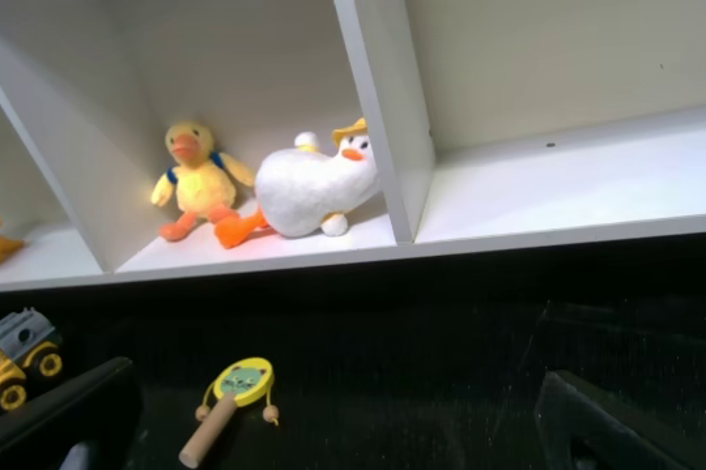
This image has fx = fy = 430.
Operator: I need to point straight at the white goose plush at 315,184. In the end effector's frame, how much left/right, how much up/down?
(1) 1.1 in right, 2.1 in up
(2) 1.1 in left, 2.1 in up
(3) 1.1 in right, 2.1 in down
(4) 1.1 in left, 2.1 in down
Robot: 4
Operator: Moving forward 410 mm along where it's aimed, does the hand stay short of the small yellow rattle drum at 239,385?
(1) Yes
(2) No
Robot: 2
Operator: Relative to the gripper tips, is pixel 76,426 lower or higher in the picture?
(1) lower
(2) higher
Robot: 1
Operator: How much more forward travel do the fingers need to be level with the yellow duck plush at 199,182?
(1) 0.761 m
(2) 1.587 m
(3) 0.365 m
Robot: 3
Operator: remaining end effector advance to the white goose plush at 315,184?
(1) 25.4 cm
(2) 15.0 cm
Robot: 1
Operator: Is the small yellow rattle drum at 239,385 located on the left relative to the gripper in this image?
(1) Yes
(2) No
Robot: 1
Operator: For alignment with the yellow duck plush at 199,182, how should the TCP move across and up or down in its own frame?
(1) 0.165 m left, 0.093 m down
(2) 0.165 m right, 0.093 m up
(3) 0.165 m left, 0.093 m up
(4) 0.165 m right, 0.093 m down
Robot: 1
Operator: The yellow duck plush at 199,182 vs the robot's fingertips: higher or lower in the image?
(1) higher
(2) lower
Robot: 1
